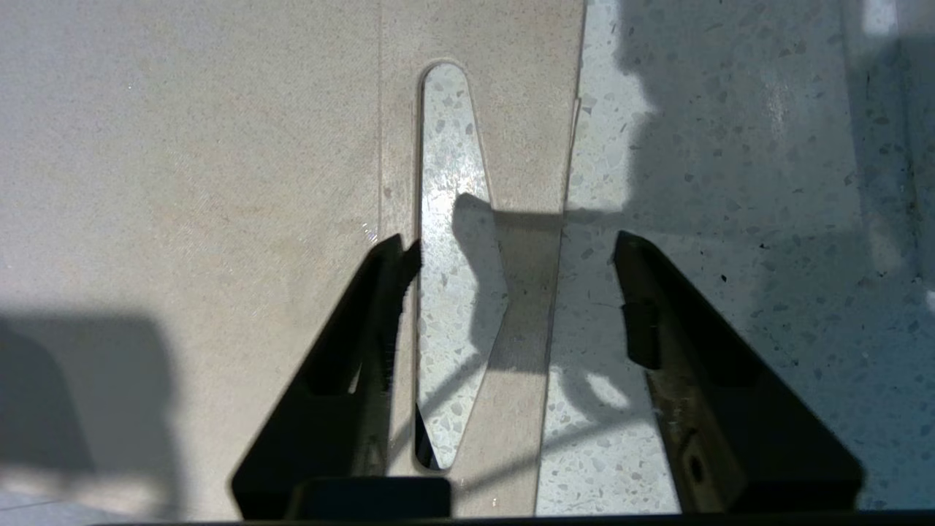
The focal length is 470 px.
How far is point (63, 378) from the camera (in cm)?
20.4
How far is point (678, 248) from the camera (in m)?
0.151
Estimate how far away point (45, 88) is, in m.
0.175
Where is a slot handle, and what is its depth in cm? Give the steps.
Pixel: (449, 240)
Opposite edges: (460, 439), (465, 78)
Span in the image = √((465 − 460)² + (439 − 78)²) = 361 px
True span ≈ 13.0 cm
Depth = focal length × true span / span in the image = 470 × 13.0 / 361 = 16.9 cm
